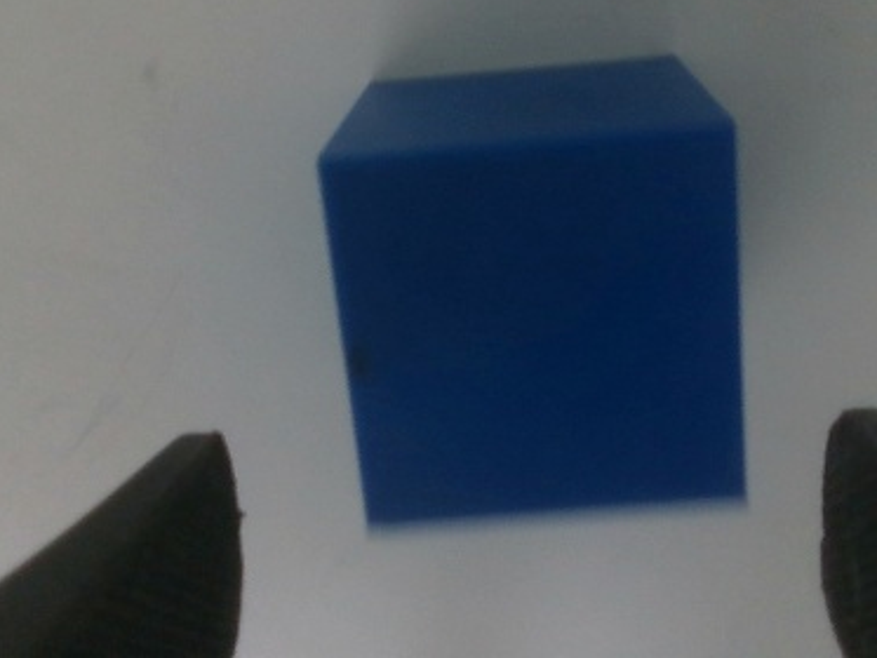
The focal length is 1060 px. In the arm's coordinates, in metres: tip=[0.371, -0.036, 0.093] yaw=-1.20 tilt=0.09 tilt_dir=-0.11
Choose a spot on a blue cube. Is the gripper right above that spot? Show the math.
Blue cube: pixel (527, 186)
Spot straight below the gripper: (527, 435)
Offset right in the picture ≈ 0.001 m
Offset up in the picture ≈ 0.033 m
Picture right, in the arm's axes = (cos(yaw), sin(yaw)) = (cos(-1.20), sin(-1.20)) = (0.362, -0.932)
Picture up, in the arm's axes = (-sin(yaw), cos(yaw)) = (0.932, 0.362)
Move = offset right × picture right + offset up × picture up = 0.001 × (0.362, -0.932) + 0.033 × (0.932, 0.362) = (0.031, 0.011) m
New position = tip + move = (0.371, -0.036) + (0.031, 0.011) = (0.402, -0.025) m
Distance to move = √(0.031² + 0.011²) = 0.033 m
Lined up (within 0.02 m)? 0.033 ≥ 0.02, so no
